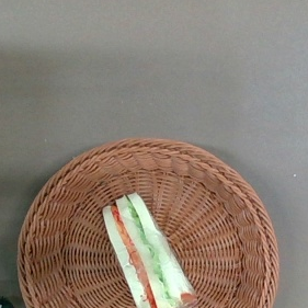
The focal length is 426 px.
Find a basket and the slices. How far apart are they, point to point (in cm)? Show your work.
Basket: at (217, 200), depth ≈ 50.6 cm
Slices: at (147, 272), depth ≈ 43.4 cm
Offset across the image ≈ 10.4 cm
Depth offset = 50.6 - 43.4 = 7.2 cm
Distance = sqrt(offset across the image^2 + depth offset^2) = sqrt(10.4^2 + 7.2^2) = 12.6 cm
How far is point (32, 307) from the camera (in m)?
0.484
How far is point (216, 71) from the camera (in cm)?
49.6
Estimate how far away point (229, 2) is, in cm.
48.4
